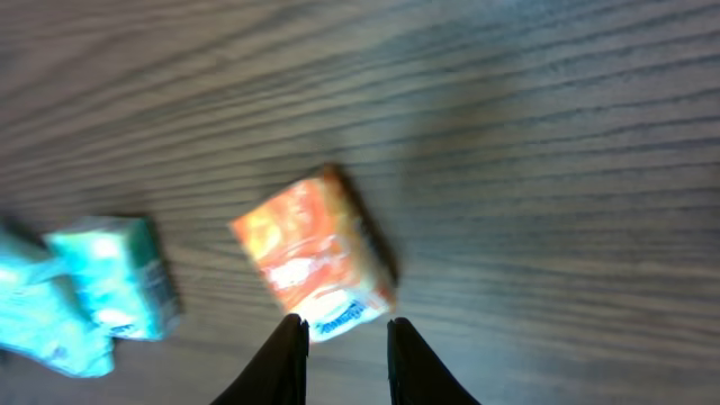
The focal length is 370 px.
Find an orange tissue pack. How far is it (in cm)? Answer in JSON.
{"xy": [304, 234], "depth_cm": 16.2}
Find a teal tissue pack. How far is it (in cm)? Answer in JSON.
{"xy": [106, 249], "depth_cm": 19.8}
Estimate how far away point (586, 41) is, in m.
0.136
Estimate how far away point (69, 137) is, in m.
0.218
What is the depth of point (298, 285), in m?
0.169
